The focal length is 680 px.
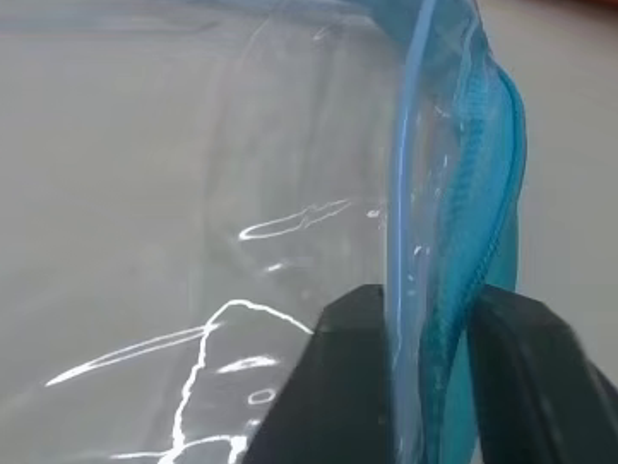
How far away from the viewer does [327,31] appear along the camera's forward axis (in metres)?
0.225

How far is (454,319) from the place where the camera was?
0.293 ft

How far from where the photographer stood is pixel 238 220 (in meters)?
0.170

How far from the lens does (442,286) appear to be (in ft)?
0.301

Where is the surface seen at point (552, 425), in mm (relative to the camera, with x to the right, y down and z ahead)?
(23, 19, 63)

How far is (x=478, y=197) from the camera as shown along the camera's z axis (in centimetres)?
10.4

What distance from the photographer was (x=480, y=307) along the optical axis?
0.275 feet

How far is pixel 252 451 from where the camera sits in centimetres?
6.7

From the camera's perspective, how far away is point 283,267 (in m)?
0.159

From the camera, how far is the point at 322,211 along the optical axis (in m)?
0.170

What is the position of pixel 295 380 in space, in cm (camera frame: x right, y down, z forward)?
(-0.1, 1.6, 7.1)

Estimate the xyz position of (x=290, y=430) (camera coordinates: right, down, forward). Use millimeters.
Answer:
(-2, 19, 64)
